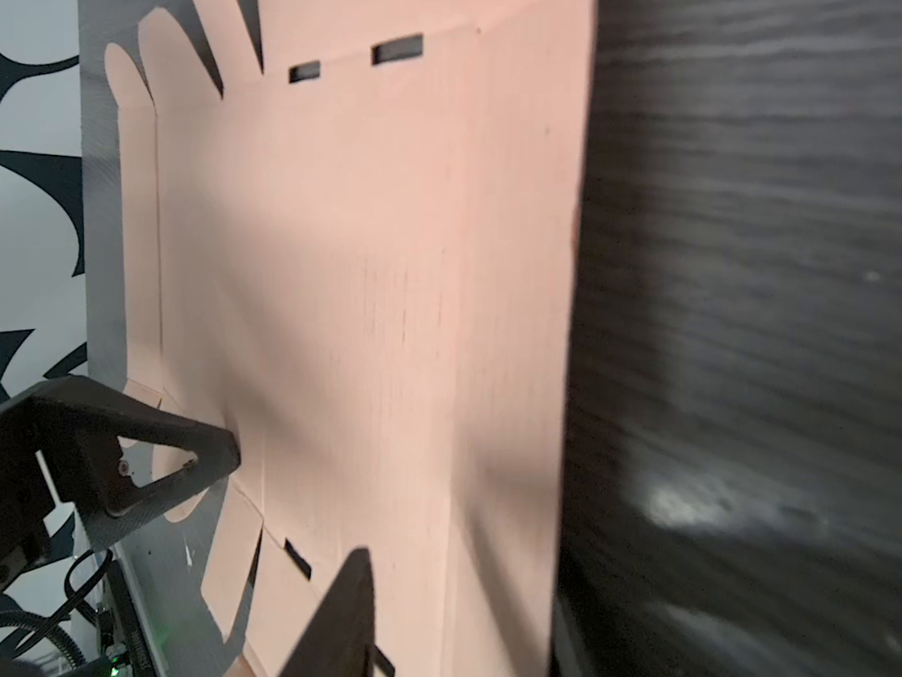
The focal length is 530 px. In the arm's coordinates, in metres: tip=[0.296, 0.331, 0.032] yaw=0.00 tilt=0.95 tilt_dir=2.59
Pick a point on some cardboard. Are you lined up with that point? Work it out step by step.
Cardboard: at (355, 210)
Going straight down, the gripper lands at: (495, 553)
Gap right in the picture ~ -0.037 m
Gap up in the picture ~ 0.063 m
Picture right, in the arm's axes = (cos(yaw), sin(yaw)) = (cos(0.00), sin(0.00)) = (1.000, 0.000)
Picture up, in the arm's axes = (-sin(yaw), cos(yaw)) = (0.000, 1.000)
Move = gap right * picture right + gap up * picture up = -0.037 * (1.000, 0.000) + 0.063 * (0.000, 1.000) = (-0.037, 0.063) m
New position = tip + move = (0.296, 0.331) + (-0.037, 0.063) = (0.259, 0.394) m
Length of the move = sqrt((-0.037)**2 + 0.063**2) = 0.073 m
Lined up (within 0.02 m)? 0.073 >= 0.02, so no
